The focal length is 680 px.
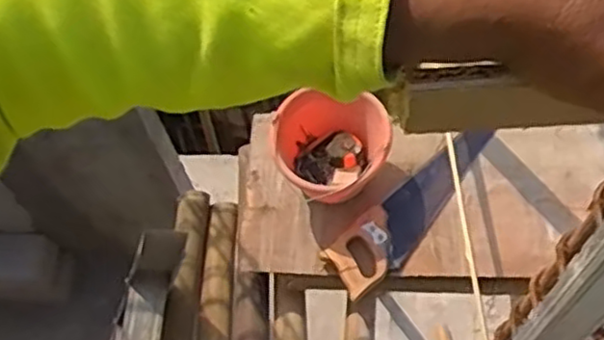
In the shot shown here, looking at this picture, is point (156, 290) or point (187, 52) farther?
point (156, 290)

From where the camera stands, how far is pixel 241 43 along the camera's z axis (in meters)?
0.24

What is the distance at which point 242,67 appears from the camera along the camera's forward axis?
0.25 meters

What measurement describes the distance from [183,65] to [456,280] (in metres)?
1.21

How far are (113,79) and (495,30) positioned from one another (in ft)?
0.46

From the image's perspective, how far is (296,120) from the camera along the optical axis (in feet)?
4.88

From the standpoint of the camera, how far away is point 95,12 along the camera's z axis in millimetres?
238

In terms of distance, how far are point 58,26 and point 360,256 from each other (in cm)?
119.7

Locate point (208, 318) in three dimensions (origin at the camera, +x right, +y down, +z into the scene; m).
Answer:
(-0.199, 0.317, 1.475)

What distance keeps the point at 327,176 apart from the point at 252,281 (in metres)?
0.28

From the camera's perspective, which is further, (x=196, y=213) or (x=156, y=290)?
(x=196, y=213)

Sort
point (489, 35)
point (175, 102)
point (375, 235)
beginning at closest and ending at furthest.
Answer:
point (489, 35) → point (175, 102) → point (375, 235)

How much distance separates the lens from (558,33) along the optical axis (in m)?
0.21

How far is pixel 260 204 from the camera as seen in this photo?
152.2cm

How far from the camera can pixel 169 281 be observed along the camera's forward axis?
1421 millimetres

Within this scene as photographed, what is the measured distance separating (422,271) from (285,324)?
0.32 meters

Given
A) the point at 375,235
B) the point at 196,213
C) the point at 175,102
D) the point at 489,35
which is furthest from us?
the point at 196,213

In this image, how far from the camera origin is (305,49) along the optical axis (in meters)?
0.24

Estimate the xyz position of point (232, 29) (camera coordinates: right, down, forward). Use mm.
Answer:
(-24, -49, 235)

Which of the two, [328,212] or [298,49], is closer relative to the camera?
[298,49]

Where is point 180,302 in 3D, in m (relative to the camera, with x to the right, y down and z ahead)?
(-0.268, 0.294, 1.529)

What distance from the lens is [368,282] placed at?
1.39 meters

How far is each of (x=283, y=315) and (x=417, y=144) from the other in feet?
1.56
